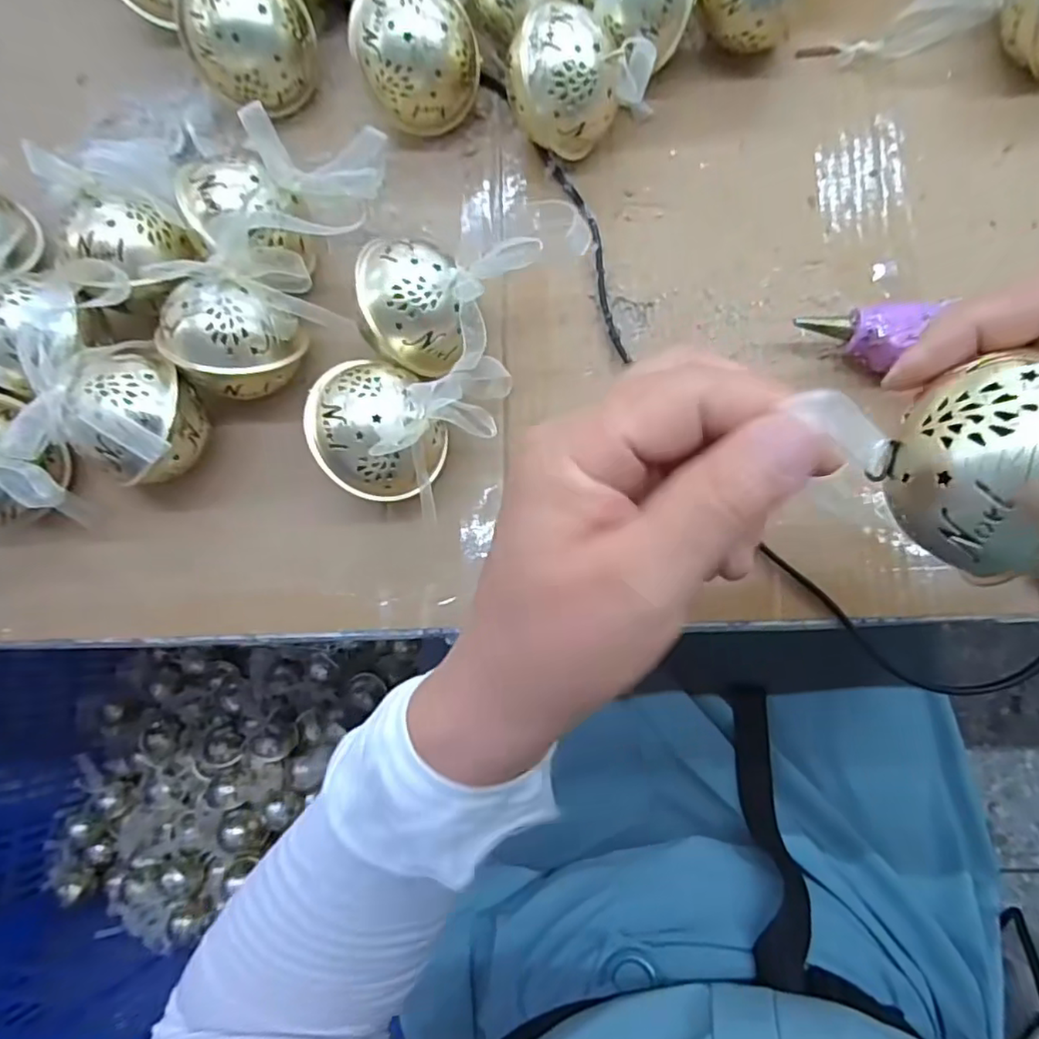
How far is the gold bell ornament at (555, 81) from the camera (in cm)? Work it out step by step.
Opposite edges: (561, 1), (562, 159)
True span ≈ 7.6 cm
Span in the image = √((562 - 561)² + (159 - 1)²) = 158 px
Focal length ≈ 610 px
Depth = focal length × true span / span in the image = 610 × 7.6 / 158 = 29.3 cm
